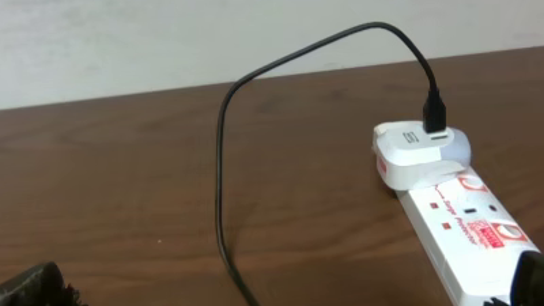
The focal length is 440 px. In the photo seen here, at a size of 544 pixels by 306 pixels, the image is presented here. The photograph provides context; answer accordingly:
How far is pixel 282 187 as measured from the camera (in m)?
0.40

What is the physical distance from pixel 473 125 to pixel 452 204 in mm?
167

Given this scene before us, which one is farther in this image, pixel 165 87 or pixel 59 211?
pixel 165 87

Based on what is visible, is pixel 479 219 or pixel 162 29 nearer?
pixel 479 219

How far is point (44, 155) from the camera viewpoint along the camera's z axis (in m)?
0.50

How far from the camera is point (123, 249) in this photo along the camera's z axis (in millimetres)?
358

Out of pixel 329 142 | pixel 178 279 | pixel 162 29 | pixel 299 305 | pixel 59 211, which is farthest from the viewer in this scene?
pixel 162 29

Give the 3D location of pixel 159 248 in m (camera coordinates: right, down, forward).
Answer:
(-0.089, 0.075, 0.354)

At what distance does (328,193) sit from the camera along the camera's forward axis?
0.39 metres

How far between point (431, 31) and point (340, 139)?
250mm

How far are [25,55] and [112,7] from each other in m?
0.14

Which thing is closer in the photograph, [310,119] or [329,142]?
[329,142]

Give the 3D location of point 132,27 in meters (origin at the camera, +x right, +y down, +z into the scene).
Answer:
(-0.180, -0.162, 0.567)

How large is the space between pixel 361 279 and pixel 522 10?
19.10 inches

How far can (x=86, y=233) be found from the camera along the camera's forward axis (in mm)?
379

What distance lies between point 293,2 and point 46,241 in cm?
39.3

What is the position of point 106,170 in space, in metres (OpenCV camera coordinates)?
(-0.171, 0.018, 0.460)

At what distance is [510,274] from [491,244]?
25 mm

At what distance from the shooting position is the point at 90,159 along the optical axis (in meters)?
0.48

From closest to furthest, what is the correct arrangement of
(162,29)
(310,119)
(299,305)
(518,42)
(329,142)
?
(299,305)
(329,142)
(310,119)
(162,29)
(518,42)

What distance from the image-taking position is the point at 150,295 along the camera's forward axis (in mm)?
314

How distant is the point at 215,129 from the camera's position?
0.51 metres

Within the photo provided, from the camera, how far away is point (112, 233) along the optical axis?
0.38 metres
